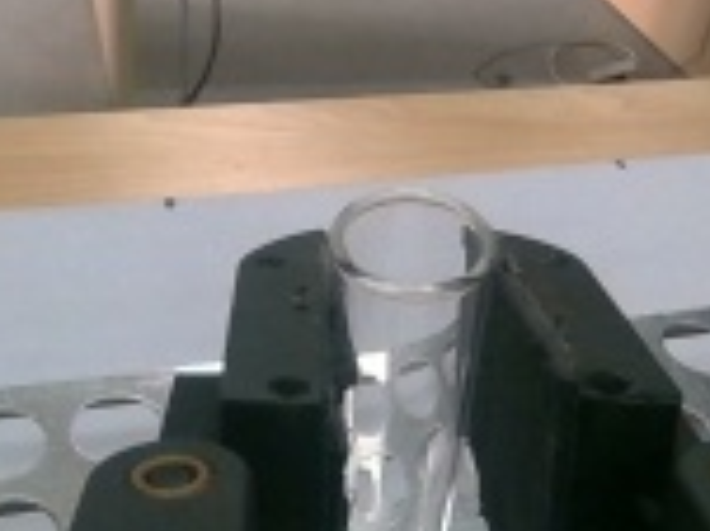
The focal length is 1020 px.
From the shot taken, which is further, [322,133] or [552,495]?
[322,133]

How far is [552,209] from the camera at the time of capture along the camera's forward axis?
422 millimetres

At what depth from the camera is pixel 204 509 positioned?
6.9cm

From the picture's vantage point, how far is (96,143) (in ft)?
1.476

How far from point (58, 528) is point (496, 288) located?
11.4 cm

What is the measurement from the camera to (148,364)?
1.052 ft

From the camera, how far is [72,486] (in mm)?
190

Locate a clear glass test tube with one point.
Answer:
[402, 448]

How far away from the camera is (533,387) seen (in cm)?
8.8

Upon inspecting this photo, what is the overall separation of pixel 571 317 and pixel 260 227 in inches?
11.73

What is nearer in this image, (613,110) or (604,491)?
(604,491)

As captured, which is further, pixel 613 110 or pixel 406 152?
pixel 613 110

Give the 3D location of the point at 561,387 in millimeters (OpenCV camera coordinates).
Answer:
(16, 10, 83)

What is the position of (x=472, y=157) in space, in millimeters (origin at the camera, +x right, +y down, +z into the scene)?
(54, -50, 478)

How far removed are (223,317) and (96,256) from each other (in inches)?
2.14

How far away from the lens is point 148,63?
1.729 meters

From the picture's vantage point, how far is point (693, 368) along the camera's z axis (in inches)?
9.51

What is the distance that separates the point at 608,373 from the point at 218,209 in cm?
31.7
